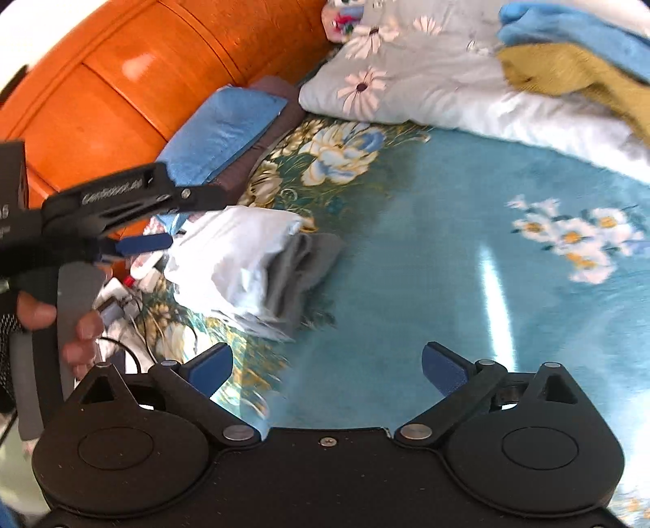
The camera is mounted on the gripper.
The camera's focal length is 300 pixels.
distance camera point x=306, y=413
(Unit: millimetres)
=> 381 mm.
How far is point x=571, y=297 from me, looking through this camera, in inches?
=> 12.1 in.
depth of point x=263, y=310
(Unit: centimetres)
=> 41.5 cm.
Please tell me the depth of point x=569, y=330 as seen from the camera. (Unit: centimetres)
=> 29.1 cm.
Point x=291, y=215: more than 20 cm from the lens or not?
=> Yes.
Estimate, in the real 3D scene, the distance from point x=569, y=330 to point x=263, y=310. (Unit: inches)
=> 16.3 in.
